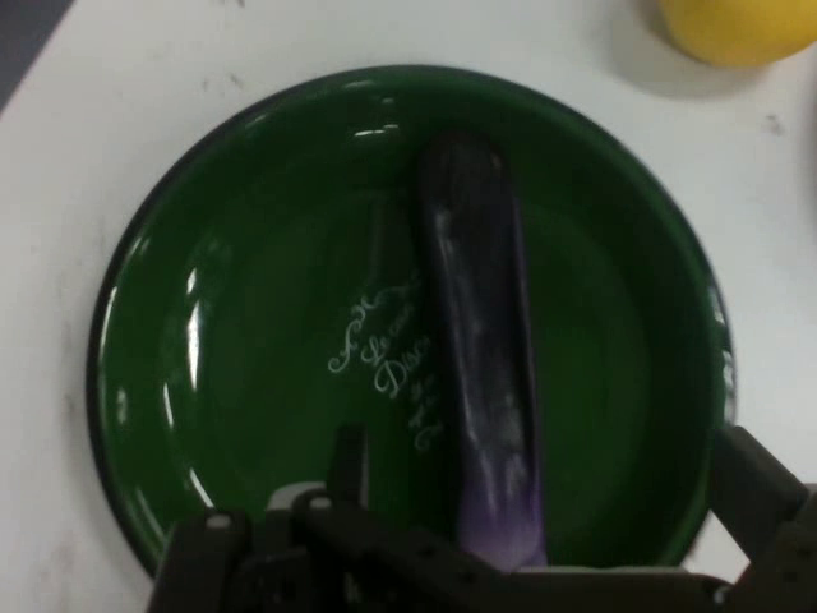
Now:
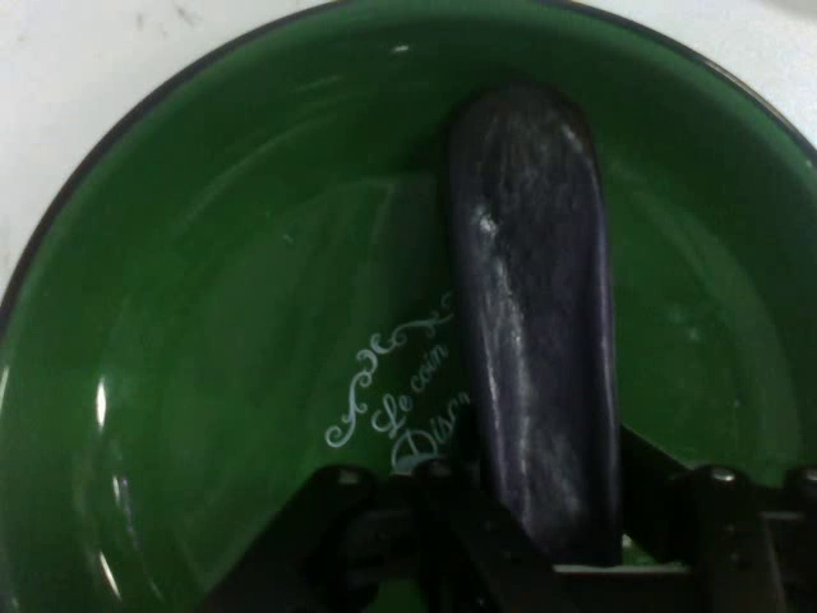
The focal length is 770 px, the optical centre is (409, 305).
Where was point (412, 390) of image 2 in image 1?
[390, 333]
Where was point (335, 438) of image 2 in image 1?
[334, 366]
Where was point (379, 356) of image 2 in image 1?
[367, 310]
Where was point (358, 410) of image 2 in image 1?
[351, 347]
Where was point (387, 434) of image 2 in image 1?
[372, 364]
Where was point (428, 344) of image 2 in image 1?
[401, 302]
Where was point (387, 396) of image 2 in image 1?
[372, 337]
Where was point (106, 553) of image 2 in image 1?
[170, 438]
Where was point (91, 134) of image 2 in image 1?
[166, 155]
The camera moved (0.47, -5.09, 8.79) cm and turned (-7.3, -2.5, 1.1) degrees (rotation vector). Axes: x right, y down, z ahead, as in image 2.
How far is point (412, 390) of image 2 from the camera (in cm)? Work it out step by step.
In image 1: (390, 333)
Lens distortion: small
Corrected for the turn = (390, 333) rotated by (7.3, 2.5, -1.1) degrees = (423, 235)
Disparity in y = 235 - 390 = -155 px
Pixels from centre = 235 - 305 = -70 px
Depth = (focal length * move down - pixels from centre * move ahead) / disparity = (770 * (-5.09) - (-70) * 8.79) / (-155) = (-3919.3 - (-615.3)) / (-155) = -3304 / (-155) = 21.3 cm
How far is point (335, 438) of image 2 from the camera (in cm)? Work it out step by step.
In image 1: (334, 366)
Lens distortion: small
Corrected for the turn = (334, 366) rotated by (7.3, 2.5, -1.1) degrees = (368, 269)
Disparity in y = 269 - 438 = -169 px
Pixels from centre = 269 - 305 = -36 px
Depth = (focal length * move down - pixels from centre * move ahead) / disparity = (770 * (-5.09) - (-36) * 8.79) / (-169) = (-3919.3 - (-316.44)) / (-169) = -3602.86 / (-169) = 21.3 cm
